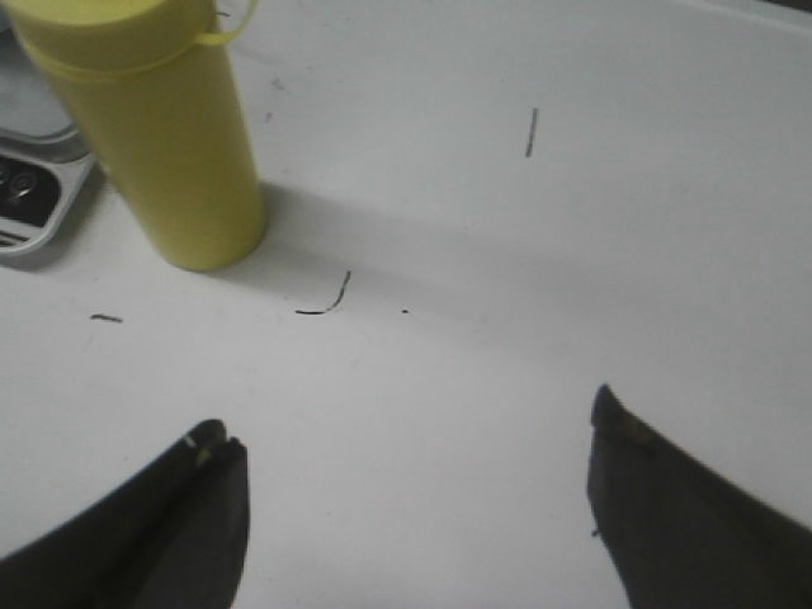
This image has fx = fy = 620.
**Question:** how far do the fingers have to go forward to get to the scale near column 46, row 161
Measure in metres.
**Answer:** 0.221 m

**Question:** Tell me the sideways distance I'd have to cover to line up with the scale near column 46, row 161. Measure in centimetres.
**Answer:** 18.4 cm to the left

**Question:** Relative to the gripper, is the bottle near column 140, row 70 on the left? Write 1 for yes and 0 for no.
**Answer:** 1

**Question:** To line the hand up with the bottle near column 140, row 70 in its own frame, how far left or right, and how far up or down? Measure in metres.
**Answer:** 0.085 m to the left, 0.066 m up

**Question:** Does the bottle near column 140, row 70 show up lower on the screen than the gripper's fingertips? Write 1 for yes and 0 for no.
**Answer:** 0

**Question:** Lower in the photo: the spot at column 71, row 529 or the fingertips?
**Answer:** the spot at column 71, row 529

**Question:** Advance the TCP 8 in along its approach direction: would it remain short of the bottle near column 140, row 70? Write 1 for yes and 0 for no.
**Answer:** 0

